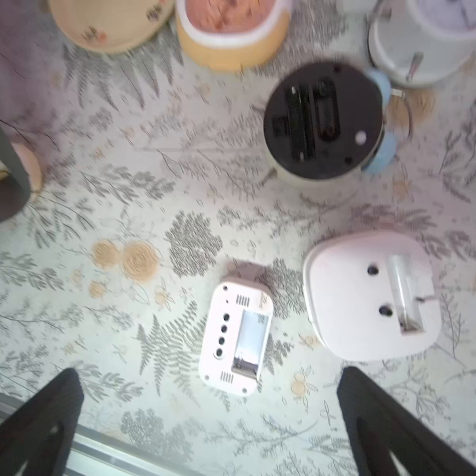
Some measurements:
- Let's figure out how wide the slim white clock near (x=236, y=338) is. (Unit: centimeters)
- Probably around 5.7 cm.
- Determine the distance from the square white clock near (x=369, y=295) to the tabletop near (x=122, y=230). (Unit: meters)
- It's about 0.236 m.
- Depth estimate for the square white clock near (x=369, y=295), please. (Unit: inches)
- Roughly 8.2 in.
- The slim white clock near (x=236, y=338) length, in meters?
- That's around 0.094 m.
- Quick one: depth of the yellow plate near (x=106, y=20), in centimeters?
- Roughly 28.5 cm from the viewpoint.
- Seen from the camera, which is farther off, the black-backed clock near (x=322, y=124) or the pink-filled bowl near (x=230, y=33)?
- The pink-filled bowl sits farther back.
